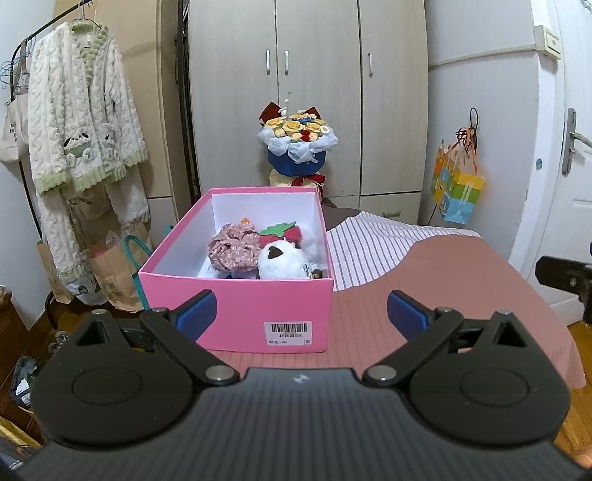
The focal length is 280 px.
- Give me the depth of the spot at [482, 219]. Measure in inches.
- approx. 32.8 in
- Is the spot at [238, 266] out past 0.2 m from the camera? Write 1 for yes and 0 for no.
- 1
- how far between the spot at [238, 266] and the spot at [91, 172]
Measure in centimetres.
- approx. 76.3 cm
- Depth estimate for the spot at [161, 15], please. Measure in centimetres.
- approx. 84.1 cm
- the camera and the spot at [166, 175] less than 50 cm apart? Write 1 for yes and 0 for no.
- 0
